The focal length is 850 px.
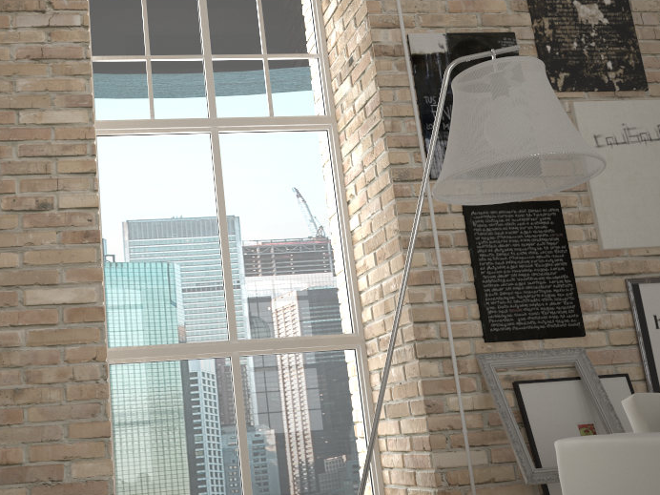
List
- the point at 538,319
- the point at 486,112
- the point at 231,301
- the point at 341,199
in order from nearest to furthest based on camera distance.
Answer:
the point at 486,112, the point at 538,319, the point at 231,301, the point at 341,199

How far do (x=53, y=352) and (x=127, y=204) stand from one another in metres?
1.19

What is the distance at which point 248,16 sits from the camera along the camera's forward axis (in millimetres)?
5044

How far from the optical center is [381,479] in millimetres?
4567

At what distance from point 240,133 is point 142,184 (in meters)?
0.65

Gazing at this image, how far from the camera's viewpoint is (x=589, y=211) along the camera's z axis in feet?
14.9

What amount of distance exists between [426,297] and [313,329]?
0.78 metres

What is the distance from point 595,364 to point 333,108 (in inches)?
76.7

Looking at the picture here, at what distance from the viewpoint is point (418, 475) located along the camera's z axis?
414 centimetres

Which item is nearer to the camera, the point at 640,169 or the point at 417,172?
the point at 417,172

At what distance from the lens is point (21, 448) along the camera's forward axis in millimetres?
3453

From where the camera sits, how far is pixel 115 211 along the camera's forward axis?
452cm

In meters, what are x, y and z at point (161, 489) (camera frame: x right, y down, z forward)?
(-0.85, 1.23, 4.25)

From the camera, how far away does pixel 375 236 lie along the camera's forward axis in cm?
451

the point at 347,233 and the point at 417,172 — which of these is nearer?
the point at 417,172

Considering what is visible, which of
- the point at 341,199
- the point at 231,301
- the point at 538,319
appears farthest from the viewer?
the point at 341,199

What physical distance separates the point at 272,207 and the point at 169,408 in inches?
49.4

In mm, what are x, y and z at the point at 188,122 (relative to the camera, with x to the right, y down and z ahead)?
(-791, -704, 4723)

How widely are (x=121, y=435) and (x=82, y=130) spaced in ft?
5.15

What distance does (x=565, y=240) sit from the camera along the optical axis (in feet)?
14.6

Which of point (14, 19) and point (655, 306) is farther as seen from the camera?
point (655, 306)

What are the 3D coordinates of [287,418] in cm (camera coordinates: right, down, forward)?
(-23, 90, 454)

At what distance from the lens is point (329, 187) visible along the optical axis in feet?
16.2
